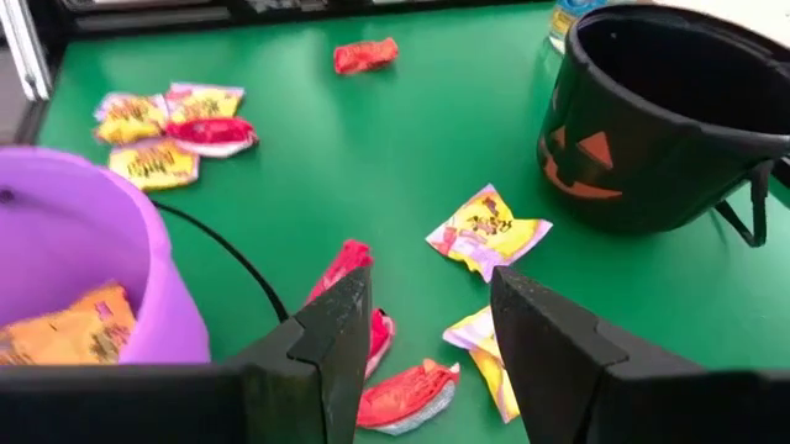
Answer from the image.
Would a sideways shift to the camera's left take the gripper away from or toward the red packet near (363, 56)?
Answer: toward
Is it untrue that the yellow candy packet near (482, 238) is not right of the red packet near (363, 56)?
Answer: yes
In top-left-origin pixel coordinates, is the y of the yellow candy packet near (482, 238) minus the y of the red packet near (363, 56) negative or positive?
Answer: positive
To touch the red packet near (363, 56), would the camera have to travel farther than the yellow candy packet near (482, 238) is from it?
Answer: yes
